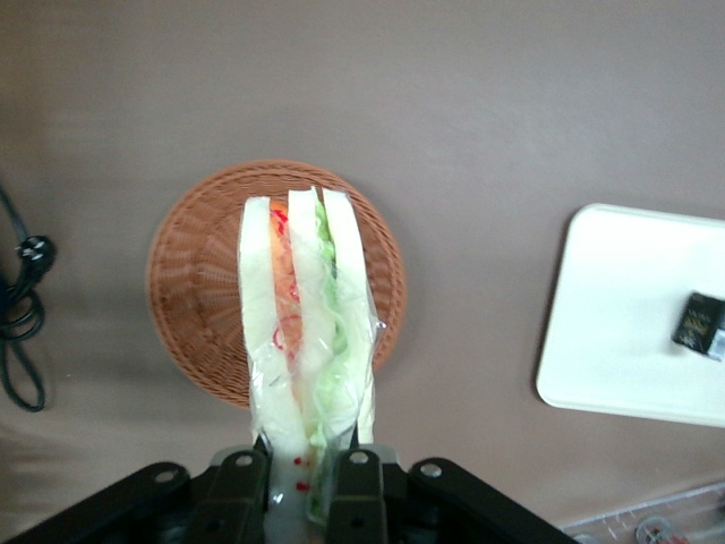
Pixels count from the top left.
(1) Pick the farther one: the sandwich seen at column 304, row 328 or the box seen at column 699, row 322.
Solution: the box
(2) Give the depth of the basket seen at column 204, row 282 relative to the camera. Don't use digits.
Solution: fifty-four centimetres
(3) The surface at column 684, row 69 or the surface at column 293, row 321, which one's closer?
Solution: the surface at column 293, row 321
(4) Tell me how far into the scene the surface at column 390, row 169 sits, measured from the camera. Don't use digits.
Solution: fifty-three centimetres
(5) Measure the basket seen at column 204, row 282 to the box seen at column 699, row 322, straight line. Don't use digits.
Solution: sixty-one centimetres
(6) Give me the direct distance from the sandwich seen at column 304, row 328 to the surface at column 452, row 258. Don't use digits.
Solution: forty-two centimetres
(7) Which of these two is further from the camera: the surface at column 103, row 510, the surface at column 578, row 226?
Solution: the surface at column 578, row 226
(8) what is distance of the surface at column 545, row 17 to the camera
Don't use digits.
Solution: fifty centimetres
